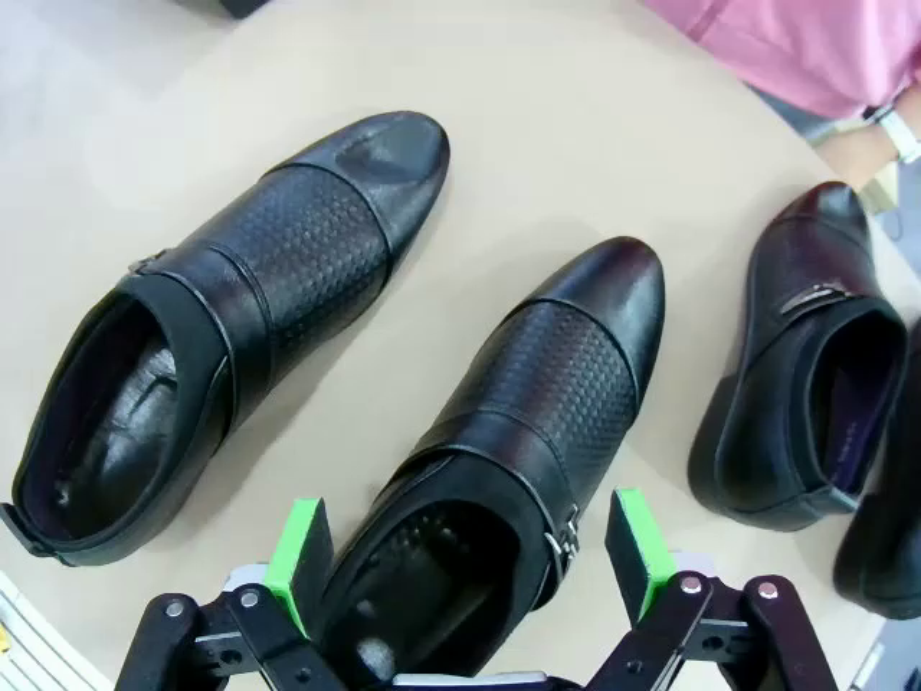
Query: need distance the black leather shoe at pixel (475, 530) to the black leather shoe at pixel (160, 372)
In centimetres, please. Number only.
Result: 14.5
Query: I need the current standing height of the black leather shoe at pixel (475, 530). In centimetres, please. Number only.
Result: 10.1
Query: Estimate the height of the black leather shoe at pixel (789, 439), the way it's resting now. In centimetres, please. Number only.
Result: 9.4
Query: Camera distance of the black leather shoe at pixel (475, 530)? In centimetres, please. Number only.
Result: 17.0
